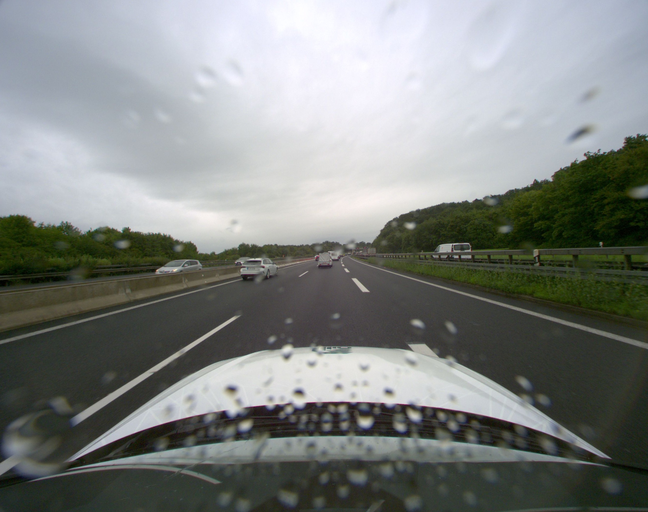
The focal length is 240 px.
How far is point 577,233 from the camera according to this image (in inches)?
1239

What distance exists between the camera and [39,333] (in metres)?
5.18

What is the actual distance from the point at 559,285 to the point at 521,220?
5446 cm

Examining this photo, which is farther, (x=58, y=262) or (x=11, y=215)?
(x=11, y=215)

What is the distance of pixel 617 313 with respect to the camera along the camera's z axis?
5431 mm

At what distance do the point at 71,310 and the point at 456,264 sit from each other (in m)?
15.8

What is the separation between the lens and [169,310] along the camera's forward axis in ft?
23.7

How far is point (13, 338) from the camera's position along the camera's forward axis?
16.1 feet

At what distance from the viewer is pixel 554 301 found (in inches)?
275

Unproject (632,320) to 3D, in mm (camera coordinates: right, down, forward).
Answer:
(6401, 1364, 5106)

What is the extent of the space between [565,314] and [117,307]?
12789 millimetres

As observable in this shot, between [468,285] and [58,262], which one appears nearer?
[468,285]

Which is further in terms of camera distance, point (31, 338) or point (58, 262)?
point (58, 262)

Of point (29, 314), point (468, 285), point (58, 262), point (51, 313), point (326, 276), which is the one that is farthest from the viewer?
point (58, 262)

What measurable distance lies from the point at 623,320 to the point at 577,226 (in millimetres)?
36573

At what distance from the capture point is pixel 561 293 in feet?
22.5

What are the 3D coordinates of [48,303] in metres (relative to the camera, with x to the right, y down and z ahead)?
(-7.40, 1.29, 6.42)

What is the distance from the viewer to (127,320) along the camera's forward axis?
612 cm

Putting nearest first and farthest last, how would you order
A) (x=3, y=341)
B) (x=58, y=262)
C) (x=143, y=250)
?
(x=3, y=341)
(x=58, y=262)
(x=143, y=250)

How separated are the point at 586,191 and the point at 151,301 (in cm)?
4412

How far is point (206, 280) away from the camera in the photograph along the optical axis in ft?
46.7

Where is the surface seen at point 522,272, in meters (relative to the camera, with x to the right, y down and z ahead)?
(6.90, 0.62, 8.64)

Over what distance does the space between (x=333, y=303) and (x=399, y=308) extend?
2018mm
